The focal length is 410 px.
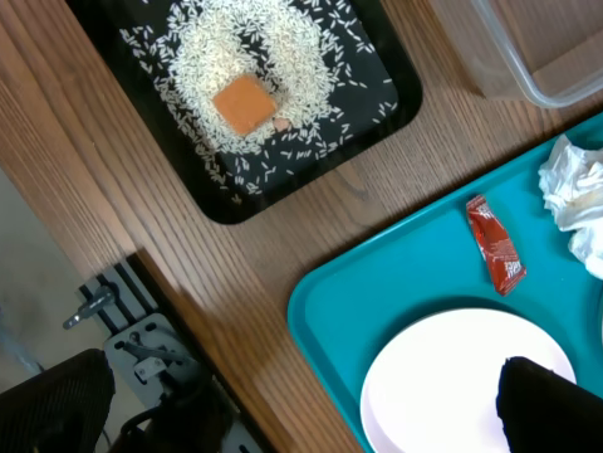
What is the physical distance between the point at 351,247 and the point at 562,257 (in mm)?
179

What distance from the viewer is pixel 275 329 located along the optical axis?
0.378m

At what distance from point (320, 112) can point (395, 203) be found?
9.7cm

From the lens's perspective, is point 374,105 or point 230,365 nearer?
point 374,105

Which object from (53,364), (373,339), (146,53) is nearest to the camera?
(146,53)

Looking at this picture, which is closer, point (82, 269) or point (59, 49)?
point (59, 49)

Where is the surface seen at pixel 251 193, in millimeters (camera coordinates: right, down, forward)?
(-42, -28, 348)

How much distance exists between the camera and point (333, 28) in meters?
0.313

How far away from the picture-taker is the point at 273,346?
15.05 inches

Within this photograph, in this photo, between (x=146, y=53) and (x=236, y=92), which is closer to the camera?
(x=236, y=92)

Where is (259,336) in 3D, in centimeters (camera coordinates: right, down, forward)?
(-3.9, 10.2, 38.1)

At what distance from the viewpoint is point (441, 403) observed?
14.75 inches

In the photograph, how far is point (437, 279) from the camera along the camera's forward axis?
0.353 metres

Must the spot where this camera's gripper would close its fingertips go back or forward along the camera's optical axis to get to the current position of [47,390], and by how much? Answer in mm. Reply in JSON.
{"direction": "back", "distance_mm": 22}

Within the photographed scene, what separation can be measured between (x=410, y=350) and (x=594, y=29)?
0.967ft

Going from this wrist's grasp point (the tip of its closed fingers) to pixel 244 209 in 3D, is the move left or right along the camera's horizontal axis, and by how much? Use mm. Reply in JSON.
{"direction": "left", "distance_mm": 49}

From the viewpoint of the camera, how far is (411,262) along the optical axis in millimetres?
351

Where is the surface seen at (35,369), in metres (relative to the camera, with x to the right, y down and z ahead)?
(-0.878, 0.472, 1.347)

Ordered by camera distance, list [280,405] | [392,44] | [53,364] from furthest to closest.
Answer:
[53,364] > [280,405] > [392,44]

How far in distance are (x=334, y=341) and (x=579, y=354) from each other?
219mm

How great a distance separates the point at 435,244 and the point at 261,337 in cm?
17.8

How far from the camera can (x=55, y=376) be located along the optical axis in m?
0.076

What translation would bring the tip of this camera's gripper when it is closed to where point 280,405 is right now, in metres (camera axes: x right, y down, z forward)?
(-0.020, 0.140, 0.301)

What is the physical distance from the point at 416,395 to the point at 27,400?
1.198 ft

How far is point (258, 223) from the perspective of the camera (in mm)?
357

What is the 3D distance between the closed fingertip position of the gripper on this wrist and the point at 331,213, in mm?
260

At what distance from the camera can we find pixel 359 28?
0.311 meters
